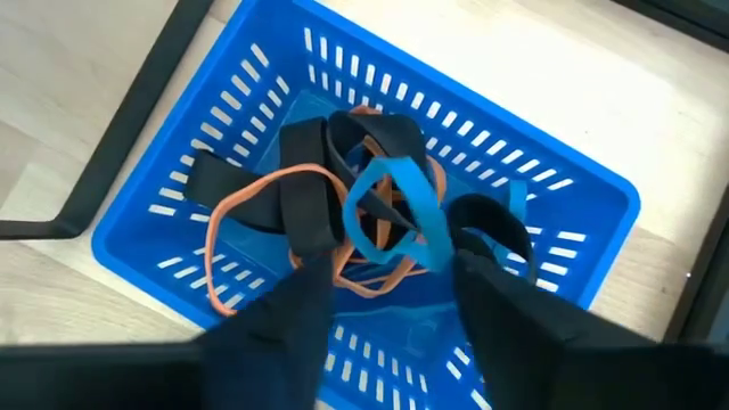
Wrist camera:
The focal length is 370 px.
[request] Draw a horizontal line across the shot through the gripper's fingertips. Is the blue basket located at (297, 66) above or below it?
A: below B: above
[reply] B
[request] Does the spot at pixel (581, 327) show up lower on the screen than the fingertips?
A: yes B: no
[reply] A
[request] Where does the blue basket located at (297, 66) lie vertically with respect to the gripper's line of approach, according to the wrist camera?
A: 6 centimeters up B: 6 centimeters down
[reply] A
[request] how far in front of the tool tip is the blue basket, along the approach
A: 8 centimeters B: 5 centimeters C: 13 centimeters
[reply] A
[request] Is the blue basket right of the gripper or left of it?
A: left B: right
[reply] A
